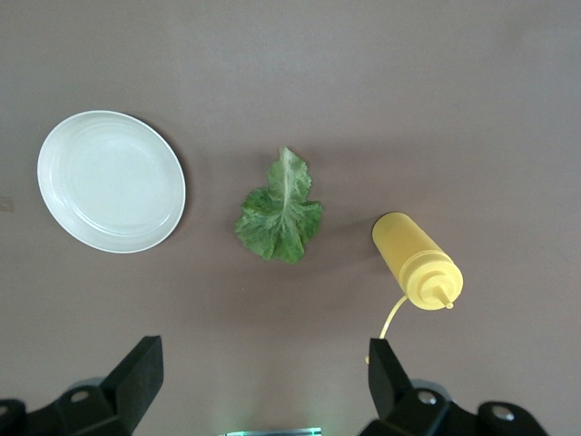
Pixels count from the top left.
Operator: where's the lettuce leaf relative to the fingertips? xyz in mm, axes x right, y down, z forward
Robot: -9, -59, 341
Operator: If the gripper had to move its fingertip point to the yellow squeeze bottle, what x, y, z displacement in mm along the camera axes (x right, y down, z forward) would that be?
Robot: 153, 1, 203
